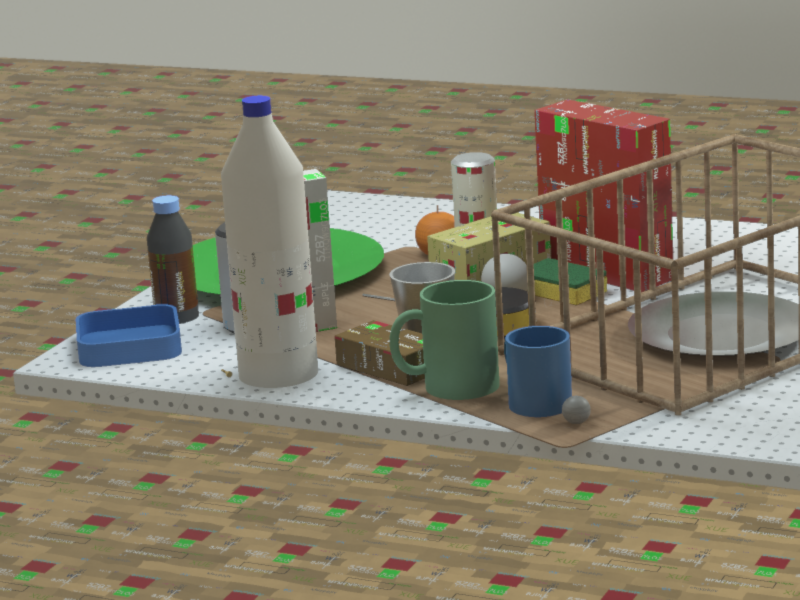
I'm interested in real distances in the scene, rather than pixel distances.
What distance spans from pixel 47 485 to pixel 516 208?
2361mm

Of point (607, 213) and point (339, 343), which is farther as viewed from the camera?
point (607, 213)

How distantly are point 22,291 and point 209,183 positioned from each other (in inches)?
36.84

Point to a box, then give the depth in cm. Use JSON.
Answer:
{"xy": [596, 153], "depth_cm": 286.4}

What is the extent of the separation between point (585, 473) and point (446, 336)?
220.3 cm

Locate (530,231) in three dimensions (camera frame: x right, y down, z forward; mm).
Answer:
(139, -73, 2612)

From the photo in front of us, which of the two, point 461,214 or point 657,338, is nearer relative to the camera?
point 657,338

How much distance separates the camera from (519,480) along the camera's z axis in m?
4.710

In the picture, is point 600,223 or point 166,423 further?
point 166,423

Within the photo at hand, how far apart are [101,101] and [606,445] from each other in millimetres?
5442

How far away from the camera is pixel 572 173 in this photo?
9.517 feet

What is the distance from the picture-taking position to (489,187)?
116.55 inches

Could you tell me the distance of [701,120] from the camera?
7080 mm

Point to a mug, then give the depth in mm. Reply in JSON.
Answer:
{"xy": [454, 339], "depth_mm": 2561}

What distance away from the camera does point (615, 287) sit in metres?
2.897

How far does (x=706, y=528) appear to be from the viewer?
14.611ft

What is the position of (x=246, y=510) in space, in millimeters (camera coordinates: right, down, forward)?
(-292, 400, 4654)

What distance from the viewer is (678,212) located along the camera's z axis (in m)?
2.841

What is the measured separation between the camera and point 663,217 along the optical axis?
113.08 inches
